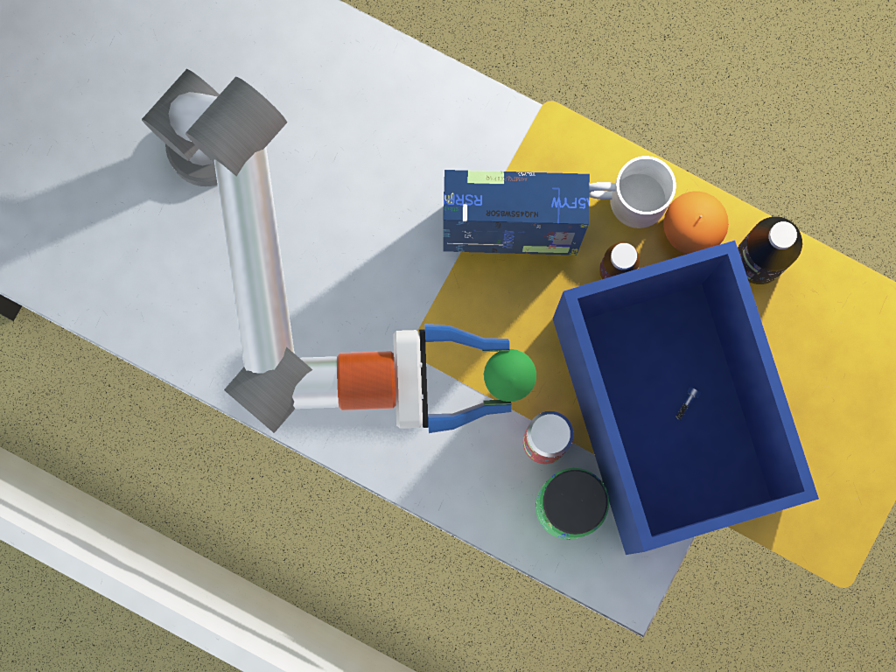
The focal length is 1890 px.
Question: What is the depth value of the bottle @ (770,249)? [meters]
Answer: 2.18m.

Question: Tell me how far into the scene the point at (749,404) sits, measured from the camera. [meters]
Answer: 2.24m.

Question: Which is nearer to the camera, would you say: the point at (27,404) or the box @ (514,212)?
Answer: The box @ (514,212).

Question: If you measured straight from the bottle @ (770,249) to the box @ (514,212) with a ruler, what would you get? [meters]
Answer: 0.30m.

